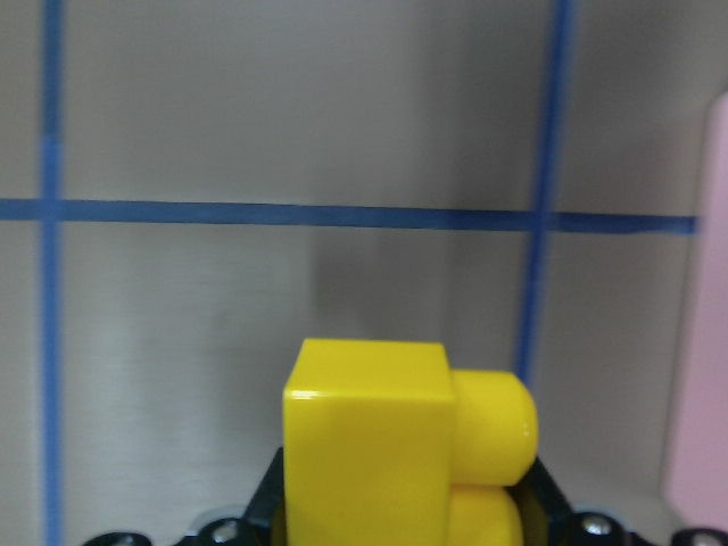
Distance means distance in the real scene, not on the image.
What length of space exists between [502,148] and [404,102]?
56mm

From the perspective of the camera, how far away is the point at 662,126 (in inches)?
10.95

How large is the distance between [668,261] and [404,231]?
14.6 cm

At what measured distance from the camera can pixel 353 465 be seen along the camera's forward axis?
0.438ft

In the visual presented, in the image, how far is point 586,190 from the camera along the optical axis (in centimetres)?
28.0

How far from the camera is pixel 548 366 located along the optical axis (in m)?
0.290

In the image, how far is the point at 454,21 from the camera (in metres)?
0.263

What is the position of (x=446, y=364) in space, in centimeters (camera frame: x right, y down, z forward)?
(2.2, 2.5, 14.6)

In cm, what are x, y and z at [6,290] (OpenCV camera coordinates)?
(-17.7, 0.8, 25.9)

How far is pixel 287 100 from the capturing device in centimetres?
26.0

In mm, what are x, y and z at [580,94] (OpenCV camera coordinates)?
(111, -93, 273)

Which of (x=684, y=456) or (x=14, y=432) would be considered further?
(x=684, y=456)

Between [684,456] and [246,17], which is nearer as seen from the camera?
[246,17]

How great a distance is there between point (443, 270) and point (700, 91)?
0.165m

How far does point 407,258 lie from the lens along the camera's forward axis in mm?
276

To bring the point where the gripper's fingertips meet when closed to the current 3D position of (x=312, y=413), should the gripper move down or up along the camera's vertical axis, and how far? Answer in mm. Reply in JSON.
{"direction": "up", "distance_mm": 23}

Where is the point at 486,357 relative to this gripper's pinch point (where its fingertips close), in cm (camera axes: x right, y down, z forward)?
(5.2, -1.3, 12.6)

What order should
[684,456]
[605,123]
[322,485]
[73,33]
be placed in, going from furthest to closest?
[684,456], [605,123], [73,33], [322,485]

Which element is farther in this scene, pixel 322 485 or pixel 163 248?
pixel 163 248

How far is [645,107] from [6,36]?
31.7 cm

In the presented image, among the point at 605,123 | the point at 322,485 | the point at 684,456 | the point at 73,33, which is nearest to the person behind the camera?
the point at 322,485

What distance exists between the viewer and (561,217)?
0.281m

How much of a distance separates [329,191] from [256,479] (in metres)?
0.157

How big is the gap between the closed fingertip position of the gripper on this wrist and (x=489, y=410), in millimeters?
35

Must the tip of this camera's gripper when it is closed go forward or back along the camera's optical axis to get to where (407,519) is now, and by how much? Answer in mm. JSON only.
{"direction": "back", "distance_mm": 25}

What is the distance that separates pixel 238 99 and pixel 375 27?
0.076 meters

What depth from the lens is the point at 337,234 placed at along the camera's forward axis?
0.271 m
